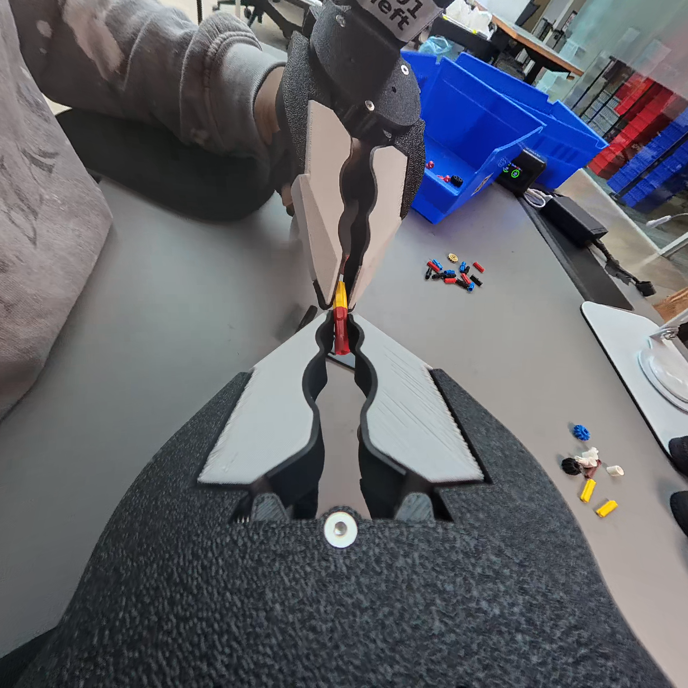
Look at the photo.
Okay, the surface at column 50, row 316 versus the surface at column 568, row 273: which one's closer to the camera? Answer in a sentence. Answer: Between the surface at column 50, row 316 and the surface at column 568, row 273, the lens is nearest to the surface at column 50, row 316.
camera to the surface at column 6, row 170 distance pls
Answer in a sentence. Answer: In camera coordinates, the surface at column 6, row 170 has a depth of 13.9 centimetres.
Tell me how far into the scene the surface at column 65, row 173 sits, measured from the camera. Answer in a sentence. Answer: The distance from the camera to the surface at column 65, row 173 is 18.0 centimetres.
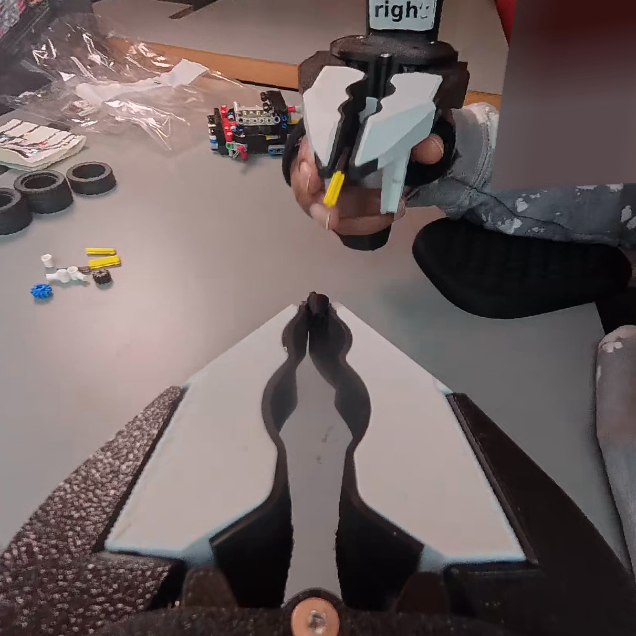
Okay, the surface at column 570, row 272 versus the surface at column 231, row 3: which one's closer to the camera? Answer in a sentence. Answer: Between the surface at column 570, row 272 and the surface at column 231, row 3, the lens is nearest to the surface at column 570, row 272.
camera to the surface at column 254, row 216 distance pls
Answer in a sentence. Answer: In camera coordinates, the surface at column 254, row 216 has a depth of 42.3 centimetres.
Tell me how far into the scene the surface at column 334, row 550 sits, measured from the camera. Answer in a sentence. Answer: The distance from the camera to the surface at column 334, row 550 is 20.6 centimetres.
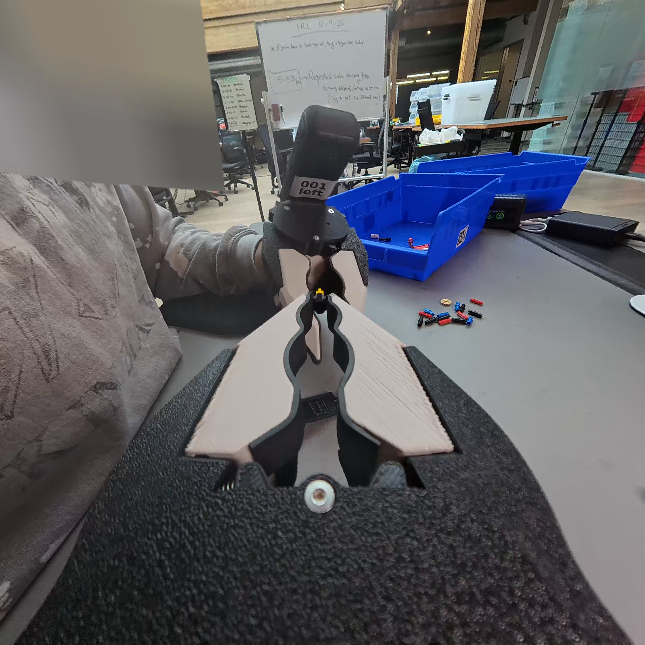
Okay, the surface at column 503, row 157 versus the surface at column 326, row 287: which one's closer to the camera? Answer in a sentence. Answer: Between the surface at column 503, row 157 and the surface at column 326, row 287, the lens is nearest to the surface at column 326, row 287.
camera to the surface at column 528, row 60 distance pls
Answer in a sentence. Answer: In camera coordinates, the surface at column 528, row 60 has a depth of 495.1 centimetres.
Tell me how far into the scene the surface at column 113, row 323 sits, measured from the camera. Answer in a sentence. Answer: The distance from the camera to the surface at column 113, row 323 is 23.9 centimetres.
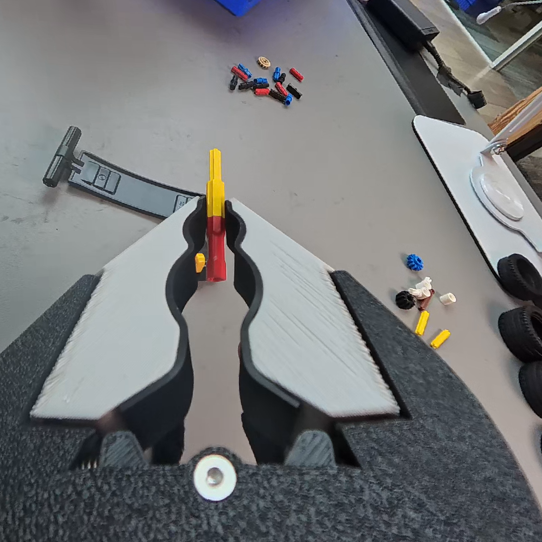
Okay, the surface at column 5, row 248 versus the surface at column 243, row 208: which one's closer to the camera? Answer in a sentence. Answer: Between the surface at column 5, row 248 and the surface at column 243, row 208, the lens is nearest to the surface at column 243, row 208.
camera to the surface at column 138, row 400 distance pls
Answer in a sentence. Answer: In camera coordinates, the surface at column 138, row 400 has a depth of 6.5 centimetres.
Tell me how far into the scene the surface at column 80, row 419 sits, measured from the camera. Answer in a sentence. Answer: The distance from the camera to the surface at column 80, row 419 is 6.1 centimetres.
